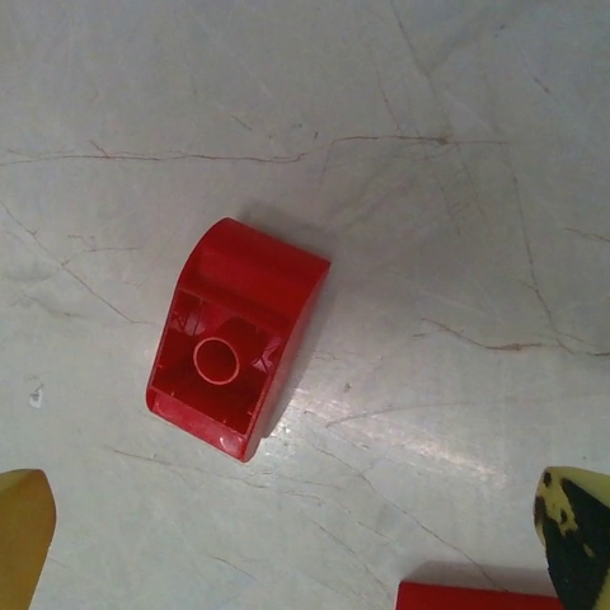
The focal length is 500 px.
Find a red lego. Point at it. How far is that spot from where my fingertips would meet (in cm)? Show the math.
Where the fingertips would meet: pixel (293, 495), depth ≈ 9.3 cm
Red lego: pixel (247, 289), depth ≈ 12.2 cm
Forward = object depth - fingertip depth = 12.2 - 9.3 = 2.9 cm
Right of the fingertips ≈ -1.1 cm
Down from the fingertips ≈ -3.9 cm
Straight-line distance = √(forward² + right² + down²) = √(2.9² + (-1.1)² + (-3.9)²) = 5.0 cm
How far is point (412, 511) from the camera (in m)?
0.143
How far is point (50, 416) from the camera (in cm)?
18.0
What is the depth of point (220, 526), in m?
0.167
